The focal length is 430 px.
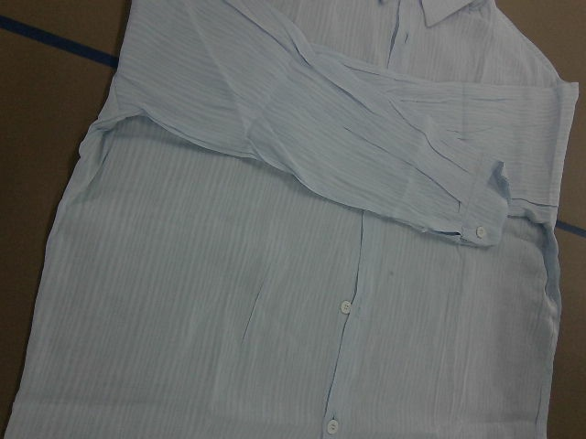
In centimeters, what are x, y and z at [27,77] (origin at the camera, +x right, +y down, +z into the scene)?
(-20.5, -11.2, 32.8)

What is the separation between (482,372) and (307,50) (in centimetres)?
39.5

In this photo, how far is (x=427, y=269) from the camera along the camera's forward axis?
0.458 m

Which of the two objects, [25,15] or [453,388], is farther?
[453,388]

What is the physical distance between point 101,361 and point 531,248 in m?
0.486

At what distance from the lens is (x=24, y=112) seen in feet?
1.067

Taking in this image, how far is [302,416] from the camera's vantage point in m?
0.389

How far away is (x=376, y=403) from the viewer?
42.0 cm

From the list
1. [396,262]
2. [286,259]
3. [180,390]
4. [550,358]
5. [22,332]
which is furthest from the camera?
[550,358]

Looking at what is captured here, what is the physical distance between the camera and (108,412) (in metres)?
0.329

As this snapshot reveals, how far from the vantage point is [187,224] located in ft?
1.197

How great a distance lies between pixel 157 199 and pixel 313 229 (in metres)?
0.146

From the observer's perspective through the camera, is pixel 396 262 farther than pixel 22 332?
Yes

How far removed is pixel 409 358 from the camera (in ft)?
1.439

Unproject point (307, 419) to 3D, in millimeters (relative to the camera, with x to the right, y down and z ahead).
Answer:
(13, 181, 390)

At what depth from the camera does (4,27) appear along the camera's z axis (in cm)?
32.4

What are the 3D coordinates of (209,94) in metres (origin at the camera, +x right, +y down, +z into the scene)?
(-0.075, -0.114, 0.381)

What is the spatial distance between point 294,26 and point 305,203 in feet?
0.578

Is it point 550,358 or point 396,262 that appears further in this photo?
point 550,358

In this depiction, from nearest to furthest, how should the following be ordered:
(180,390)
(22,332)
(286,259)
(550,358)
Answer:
(22,332) → (180,390) → (286,259) → (550,358)

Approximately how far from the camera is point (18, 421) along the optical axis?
30.5cm

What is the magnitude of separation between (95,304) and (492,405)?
42.7 centimetres
